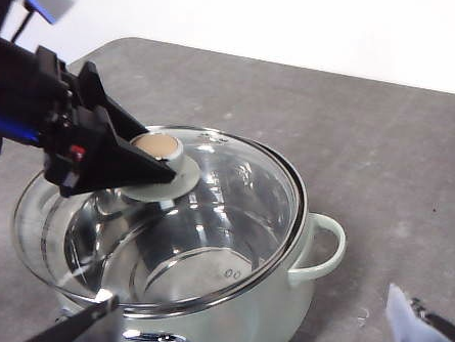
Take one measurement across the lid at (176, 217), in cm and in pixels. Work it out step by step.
Actual span ≈ 23.1 cm
Opposite edges: (39, 277), (292, 167)
Apparent span = √((292 - 39)² + (277 - 167)²) = 276 px
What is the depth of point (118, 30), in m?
1.058
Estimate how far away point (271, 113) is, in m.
0.764
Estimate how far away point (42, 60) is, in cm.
32.1
